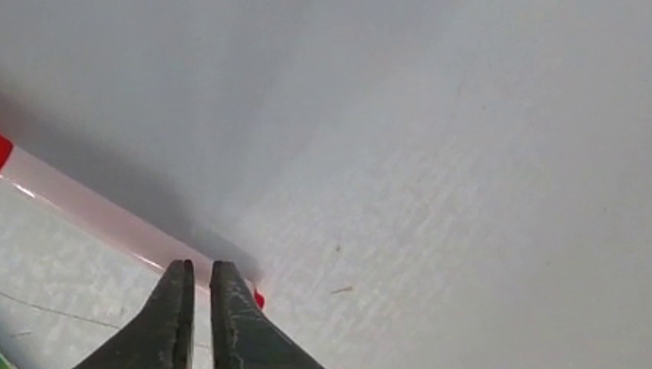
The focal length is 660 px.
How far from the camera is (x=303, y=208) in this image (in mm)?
163

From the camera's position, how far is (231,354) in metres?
0.089

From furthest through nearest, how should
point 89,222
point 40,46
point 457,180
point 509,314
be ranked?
1. point 509,314
2. point 457,180
3. point 89,222
4. point 40,46

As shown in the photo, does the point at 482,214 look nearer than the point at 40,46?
No

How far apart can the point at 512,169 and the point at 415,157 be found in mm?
27

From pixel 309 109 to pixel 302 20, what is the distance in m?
0.020

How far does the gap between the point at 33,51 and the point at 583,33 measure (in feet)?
0.405

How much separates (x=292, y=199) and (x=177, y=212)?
0.092ft

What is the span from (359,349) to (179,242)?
6.5 cm

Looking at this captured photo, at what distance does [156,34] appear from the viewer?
0.132m

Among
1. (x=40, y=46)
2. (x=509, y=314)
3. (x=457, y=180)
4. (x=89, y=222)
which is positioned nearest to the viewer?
(x=40, y=46)

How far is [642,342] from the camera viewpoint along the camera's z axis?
0.730 ft

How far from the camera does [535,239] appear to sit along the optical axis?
7.47 inches

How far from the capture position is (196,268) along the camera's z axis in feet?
0.514

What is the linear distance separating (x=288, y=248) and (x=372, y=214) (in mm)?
23

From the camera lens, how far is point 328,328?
0.183 m

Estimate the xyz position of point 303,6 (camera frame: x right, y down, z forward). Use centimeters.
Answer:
(-0.5, -3.7, 14.0)

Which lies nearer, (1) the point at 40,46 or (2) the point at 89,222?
(1) the point at 40,46

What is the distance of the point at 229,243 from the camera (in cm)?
16.1

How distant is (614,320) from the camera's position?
214mm

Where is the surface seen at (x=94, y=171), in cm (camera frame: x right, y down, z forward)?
(-5.2, -0.3, 14.1)

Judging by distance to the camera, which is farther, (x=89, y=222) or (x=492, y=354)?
(x=492, y=354)

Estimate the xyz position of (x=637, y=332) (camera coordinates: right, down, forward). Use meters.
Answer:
(0.094, 0.046, 0.220)
